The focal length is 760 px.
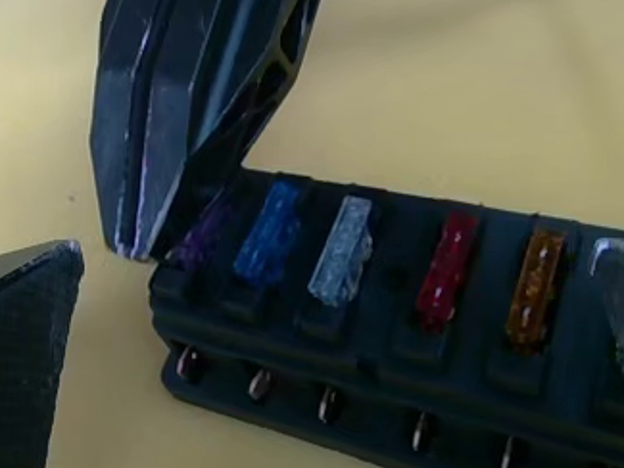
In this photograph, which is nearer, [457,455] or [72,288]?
[72,288]

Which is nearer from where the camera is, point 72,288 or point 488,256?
point 72,288

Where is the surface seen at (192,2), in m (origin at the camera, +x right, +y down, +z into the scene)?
(-0.019, -0.037, 0.120)

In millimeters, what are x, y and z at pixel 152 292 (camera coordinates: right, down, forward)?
(-30, 11, 143)

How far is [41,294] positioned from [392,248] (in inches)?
2.75

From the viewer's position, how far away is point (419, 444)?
137mm

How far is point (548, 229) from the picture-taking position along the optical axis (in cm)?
13.4

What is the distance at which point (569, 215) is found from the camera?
163mm

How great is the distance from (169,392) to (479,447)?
0.195ft

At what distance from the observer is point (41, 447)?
0.085 m

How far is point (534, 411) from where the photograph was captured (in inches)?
4.84

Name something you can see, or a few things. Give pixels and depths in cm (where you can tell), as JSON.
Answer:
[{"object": "fuse box", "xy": [419, 338], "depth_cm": 12.9}, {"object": "purple fuse", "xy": [202, 242]}]

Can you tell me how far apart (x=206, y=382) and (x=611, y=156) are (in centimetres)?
9.9

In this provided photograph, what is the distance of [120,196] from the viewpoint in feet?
0.399

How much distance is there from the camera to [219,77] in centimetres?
11.8

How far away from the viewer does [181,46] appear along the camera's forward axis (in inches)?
4.66
